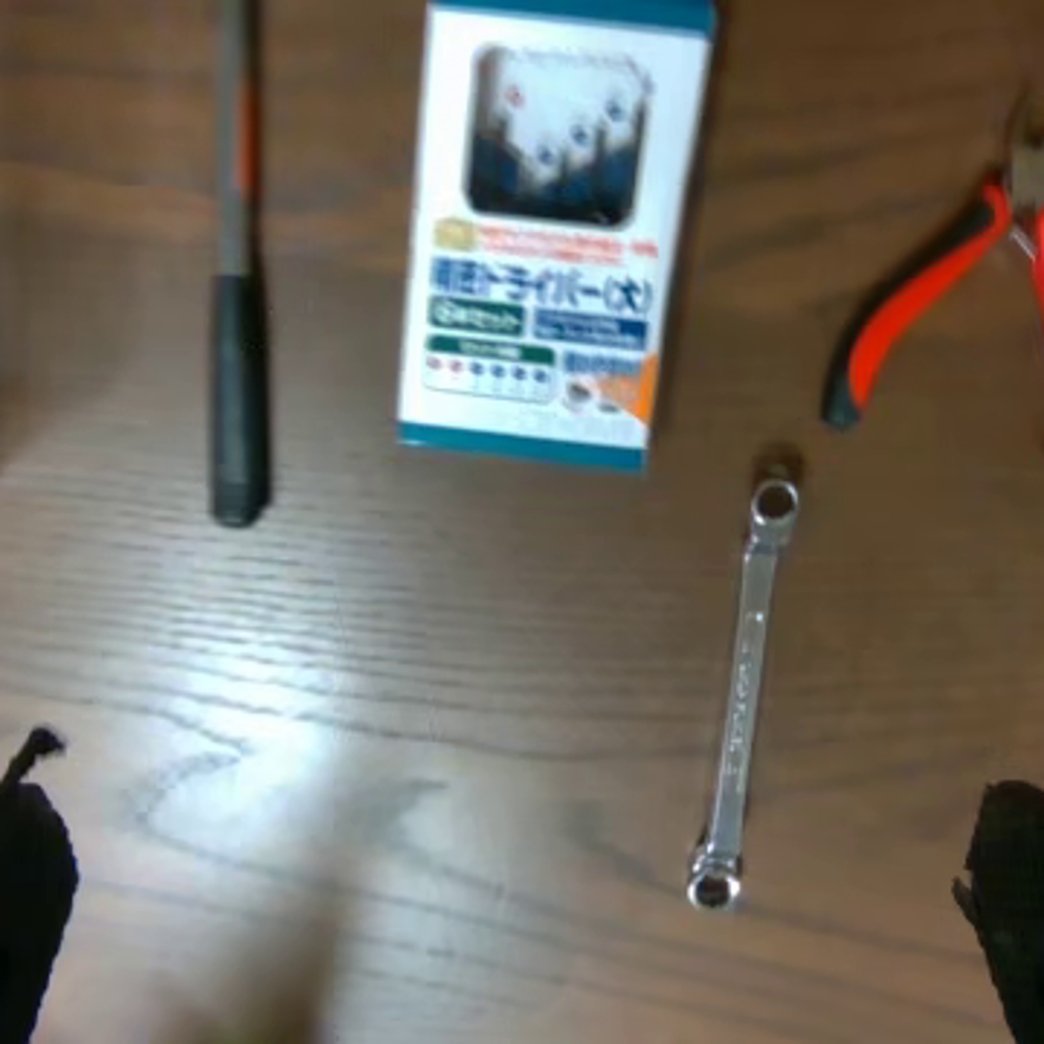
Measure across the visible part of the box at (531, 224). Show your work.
Real span ≈ 7.4 cm
Edge pixels: (415, 215), (675, 236)
Span in pixels = √((675 − 415)² + (236 − 215)²) = 261 px
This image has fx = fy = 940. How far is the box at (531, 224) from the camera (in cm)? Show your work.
Depth = focal length × real span ÷ span in pixels = 940 × 7.4 ÷ 261 = 26.7 cm
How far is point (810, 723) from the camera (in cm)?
33.0
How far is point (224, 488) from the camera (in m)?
0.31
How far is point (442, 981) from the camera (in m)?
0.37
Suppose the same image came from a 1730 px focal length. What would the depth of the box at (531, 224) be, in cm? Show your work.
Depth = focal length × real span ÷ span in pixels = 1730 × 7.4 ÷ 261 = 49.0 cm
